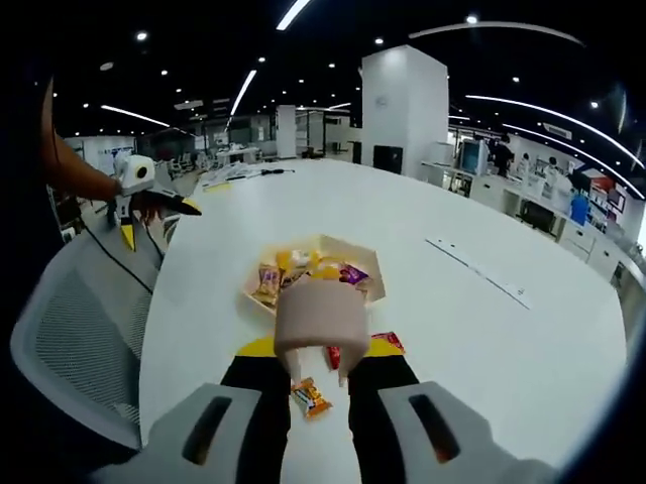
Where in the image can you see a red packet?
(393,338)

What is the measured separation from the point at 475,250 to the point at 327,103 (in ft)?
23.622

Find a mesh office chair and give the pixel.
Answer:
[76,353]

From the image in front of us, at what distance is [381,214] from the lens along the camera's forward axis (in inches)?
24.05

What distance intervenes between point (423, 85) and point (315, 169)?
250.4 centimetres

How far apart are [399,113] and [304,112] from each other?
4.541 metres

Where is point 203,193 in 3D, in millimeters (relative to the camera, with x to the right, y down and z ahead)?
(-565, -250, 902)

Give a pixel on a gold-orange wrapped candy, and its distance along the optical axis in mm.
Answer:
(311, 396), 164 mm

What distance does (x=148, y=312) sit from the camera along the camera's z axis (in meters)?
0.253

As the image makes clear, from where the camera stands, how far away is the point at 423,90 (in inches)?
86.86

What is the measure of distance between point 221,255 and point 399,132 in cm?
299.8

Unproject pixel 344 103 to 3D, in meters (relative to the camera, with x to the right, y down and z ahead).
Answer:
(0.781, -4.562, 5.778)

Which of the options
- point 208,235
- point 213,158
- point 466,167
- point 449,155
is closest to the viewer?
point 208,235

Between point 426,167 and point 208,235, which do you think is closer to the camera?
point 208,235

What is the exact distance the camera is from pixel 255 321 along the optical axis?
0.264 meters

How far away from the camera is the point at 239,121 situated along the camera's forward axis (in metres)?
5.871

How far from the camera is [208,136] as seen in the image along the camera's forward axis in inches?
230.23

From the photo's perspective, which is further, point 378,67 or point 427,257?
point 378,67

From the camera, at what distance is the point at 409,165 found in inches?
105.15

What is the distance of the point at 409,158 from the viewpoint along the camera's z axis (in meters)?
2.619
